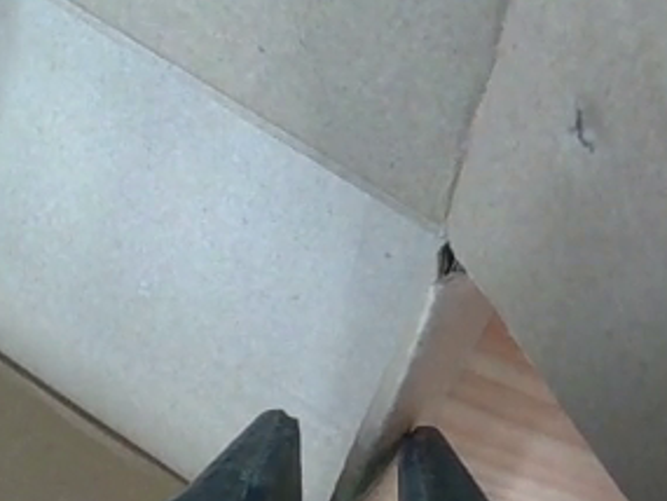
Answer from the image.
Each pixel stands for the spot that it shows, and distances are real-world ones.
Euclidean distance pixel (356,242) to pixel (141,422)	64 mm.
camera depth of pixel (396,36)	106 mm.
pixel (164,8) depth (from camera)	118 mm.
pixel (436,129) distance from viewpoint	108 mm.
